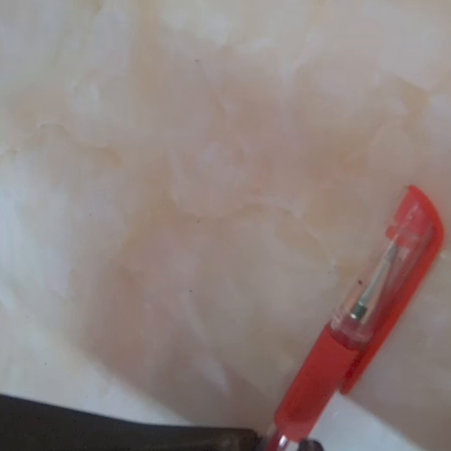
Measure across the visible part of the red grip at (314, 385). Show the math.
Real size ≈ 2.9 cm
Opposite edges: (285, 435), (340, 343)
Size in the image = √((340 - 285)² + (435 - 343)²) = 107 px
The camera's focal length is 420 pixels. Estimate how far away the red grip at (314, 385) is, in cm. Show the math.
Distance = focal length · real size / size in the image = 420 · 2.9 / 107 = 11.4 cm
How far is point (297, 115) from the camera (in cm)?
11.7
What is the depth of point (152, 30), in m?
0.143
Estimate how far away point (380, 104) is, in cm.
10.6
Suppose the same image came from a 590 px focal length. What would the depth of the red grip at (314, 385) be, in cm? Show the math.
Distance = focal length · real size / size in the image = 590 · 2.9 / 107 = 16.0 cm
